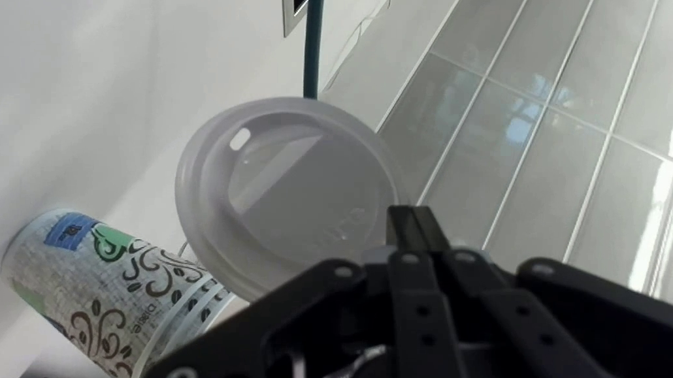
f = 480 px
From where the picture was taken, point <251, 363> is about 0.091 metres away.
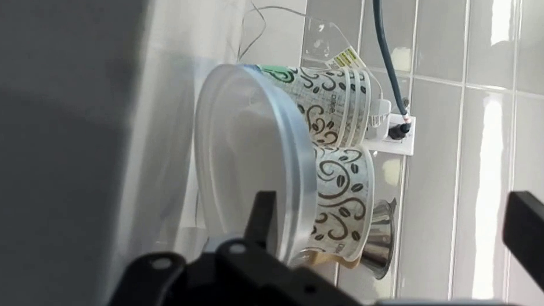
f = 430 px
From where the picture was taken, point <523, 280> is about 0.737 metres away.
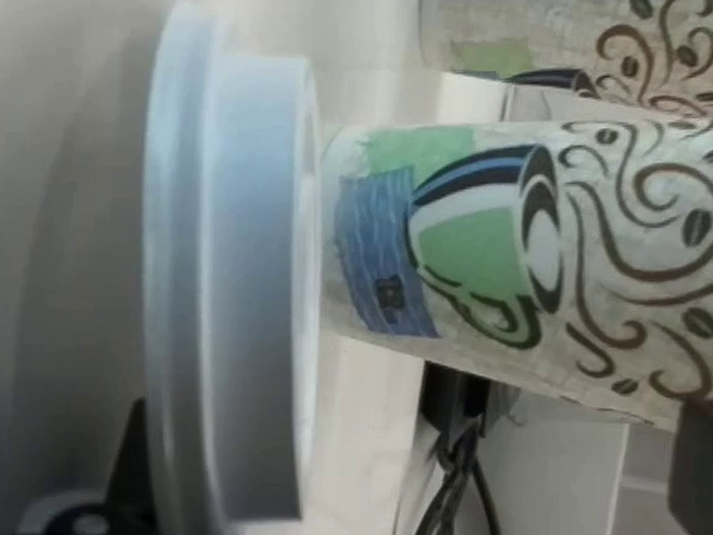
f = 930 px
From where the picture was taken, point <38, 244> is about 0.128 metres away.
